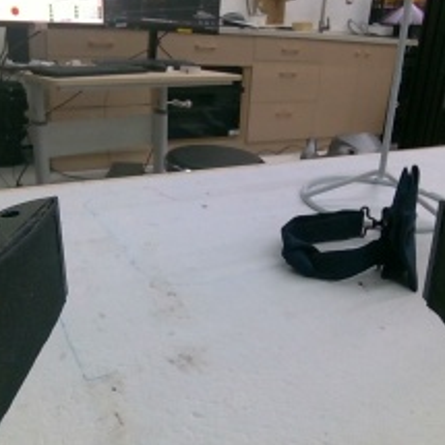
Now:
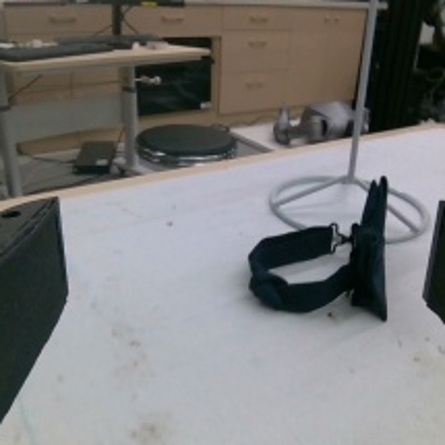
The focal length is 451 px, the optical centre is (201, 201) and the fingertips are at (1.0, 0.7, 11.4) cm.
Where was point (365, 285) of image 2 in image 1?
[397, 256]
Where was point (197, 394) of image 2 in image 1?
[232, 335]
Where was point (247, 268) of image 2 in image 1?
[279, 239]
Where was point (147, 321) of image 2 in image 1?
[184, 278]
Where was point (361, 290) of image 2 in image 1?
[391, 264]
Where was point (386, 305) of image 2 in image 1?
[416, 277]
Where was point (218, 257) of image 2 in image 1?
[251, 233]
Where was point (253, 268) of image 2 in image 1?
[285, 238]
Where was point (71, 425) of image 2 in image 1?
[112, 350]
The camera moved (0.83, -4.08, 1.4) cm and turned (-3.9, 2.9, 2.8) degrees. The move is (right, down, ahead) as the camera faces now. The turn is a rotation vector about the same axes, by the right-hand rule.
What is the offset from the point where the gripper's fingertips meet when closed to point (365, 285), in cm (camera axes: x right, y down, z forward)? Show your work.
Same point in image 1: (397, 256)
Lens distortion: small
Without the rotation = (397, 256) rotated by (3.9, -2.9, -2.8) degrees = (371, 215)
Parallax in y = 215 - 285 = -70 px
Pixels from centre = 215 - 201 = 14 px
Depth = (focal length * move down - pixels from centre * move ahead) / parallax = (451 * (-4.08) - 14 * 1.4) / (-70) = (-1840.08 - 19.6) / (-70) = -1859.68 / (-70) = 26.6 cm
Right of the camera = (x - centre x) * depth / focal length = (365 - 201) * 26.6 / 451 = 9.7 cm
Down from the camera = (y - centre y) * depth / focal length = (285 - 201) * 26.6 / 451 = 5.0 cm
Offset = (right, down, depth) - fingertips = (9.7, 5.0, 26.6) - (1.0, 0.7, 11.4) = (8.7, 4.3, 15.2) cm
Between the fingers? no
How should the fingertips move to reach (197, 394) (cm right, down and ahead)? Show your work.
Same point in image 1: (232, 335)
Lens distortion: small
Without the rotation = (232, 335) rotated by (3.9, -2.9, -2.8) degrees = (214, 301)
Parallax in y = 301 - 394 = -93 px
Pixels from centre = 301 - 201 = 100 px
Depth = (focal length * move down - pixels from centre * move ahead) / parallax = (451 * (-4.08) - 100 * 1.4) / (-93) = (-1840.08 - 140) / (-93) = -1980.08 / (-93) = 21.3 cm
Right of the camera = (x - centre x) * depth / focal length = (197 - 201) * 21.3 / 451 = -0.2 cm
Down from the camera = (y - centre y) * depth / focal length = (394 - 201) * 21.3 / 451 = 9.1 cm
Offset = (right, down, depth) - fingertips = (-0.2, 9.1, 21.3) - (1.0, 0.7, 11.4) = (-1.2, 8.4, 9.9) cm
Between the fingers? no
